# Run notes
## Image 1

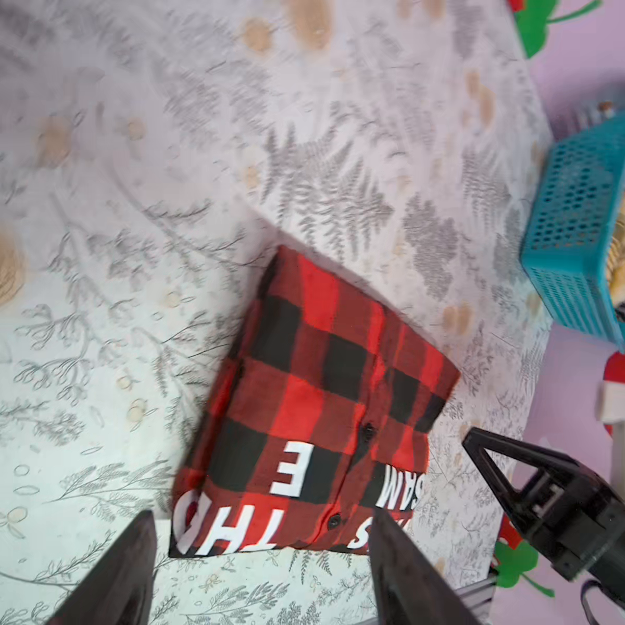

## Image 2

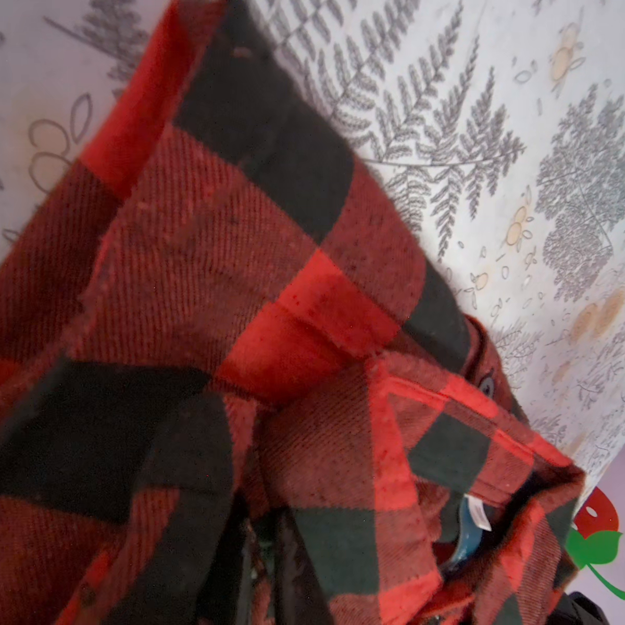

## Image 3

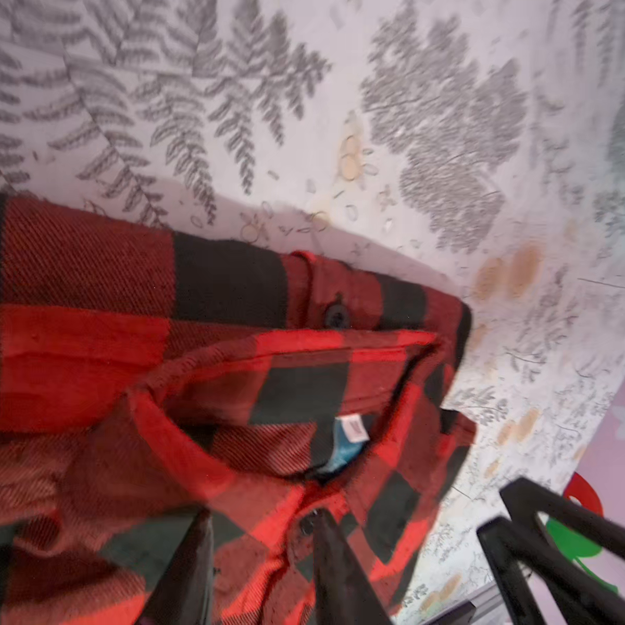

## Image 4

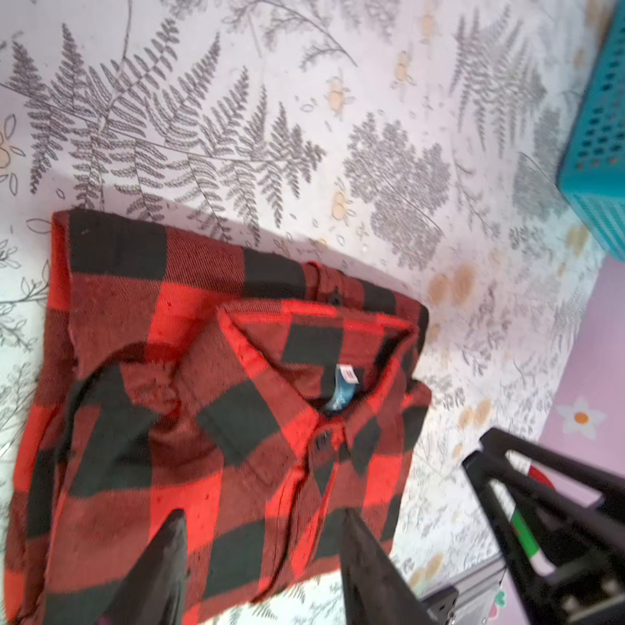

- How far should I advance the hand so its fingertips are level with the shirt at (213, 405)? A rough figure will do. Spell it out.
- seven centimetres
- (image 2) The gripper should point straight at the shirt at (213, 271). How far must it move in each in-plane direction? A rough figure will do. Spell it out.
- left by one centimetre and up by six centimetres
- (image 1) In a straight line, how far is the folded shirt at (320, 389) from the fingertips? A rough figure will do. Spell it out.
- fifteen centimetres
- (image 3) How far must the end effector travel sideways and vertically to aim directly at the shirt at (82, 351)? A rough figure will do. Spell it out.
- left by five centimetres and up by four centimetres
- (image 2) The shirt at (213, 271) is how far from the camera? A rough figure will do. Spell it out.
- eight centimetres
